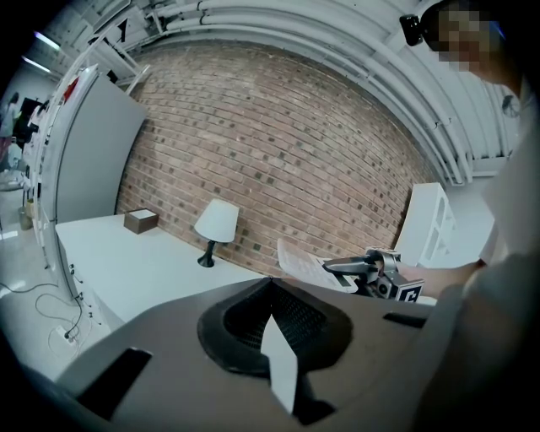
Query: Quick one: how much further out is pixel (216, 257) than the calculator located at (297, 264)?
Result: 22.8 inches
Query: Give the depth of pixel (236, 123) relative to the camera.
Result: 27.5 inches
Query: Along the viewing direction, how far away is pixel (355, 176)?
Result: 31.2 inches
Query: Estimate depth: pixel (346, 126).
Result: 29.4 inches
Query: Check: pixel (317, 130) nearer than 60 inches to camera? Reply YES or NO.
Result: YES
Query: Need depth of pixel (209, 143) from the camera.
Result: 27.6 inches
Query: depth from camera for pixel (233, 267)
Result: 29.8 inches
Query: Please compute the straight-line distance between the calculator located at (297, 264) and pixel (209, 143).
Result: 33.8 inches
